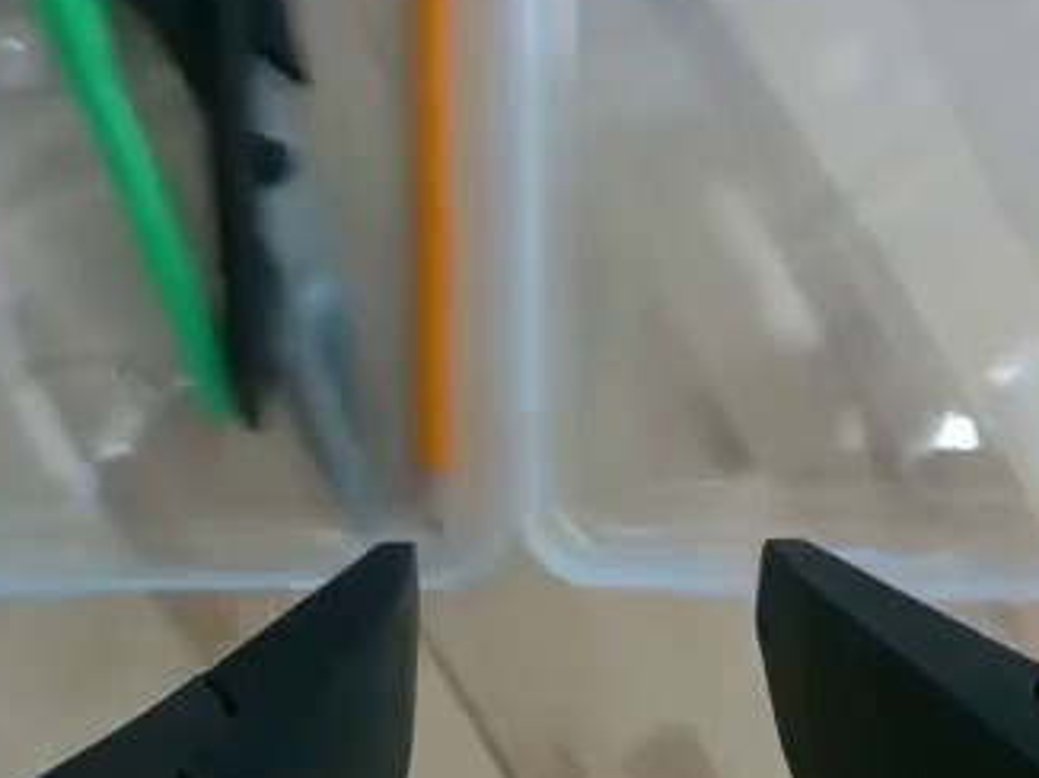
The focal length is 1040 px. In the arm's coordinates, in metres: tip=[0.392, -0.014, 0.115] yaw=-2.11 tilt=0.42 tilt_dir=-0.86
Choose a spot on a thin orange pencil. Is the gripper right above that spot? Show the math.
Thin orange pencil: at (435, 154)
Where the gripper would land: (489, 529)
Gap right in the image ~ -0.013 m
Gap up in the image ~ 0.082 m
Image right, in the arm's axes = (cos(yaw), sin(yaw)) = (cos(-2.11), sin(-2.11)) = (-0.513, -0.858)
Image up, in the arm's axes = (-sin(yaw), cos(yaw)) = (0.858, -0.513)
Move = gap right * image right + gap up * image up = -0.013 * (-0.513, -0.858) + 0.082 * (0.858, -0.513) = (0.077, -0.031) m
Goal = tip + move = (0.392, -0.014) + (0.077, -0.031) = (0.469, -0.045) m
Distance to move = sqrt(0.077**2 + (-0.031)**2) = 0.083 m
Lined up (within 0.02 m)? 0.083 >= 0.02, so no
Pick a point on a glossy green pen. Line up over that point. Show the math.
Glossy green pen: at (106, 122)
Where the gripper would land: (489, 529)
Gap right in the image ~ -0.077 m
Gap up in the image ~ 0.081 m
Image right, in the arm's axes = (cos(yaw), sin(yaw)) = (cos(-2.11), sin(-2.11)) = (-0.513, -0.858)
Image up, in the arm's axes = (-sin(yaw), cos(yaw)) = (0.858, -0.513)
Move = gap right * image right + gap up * image up = -0.077 * (-0.513, -0.858) + 0.081 * (0.858, -0.513) = (0.109, 0.025) m
Goal = tip + move = (0.392, -0.014) + (0.109, 0.025) = (0.501, 0.011) m
Distance to move = sqrt(0.109**2 + 0.025**2) = 0.112 m
Lined up before the move (within 0.02 m)? 0.112 >= 0.02, so no
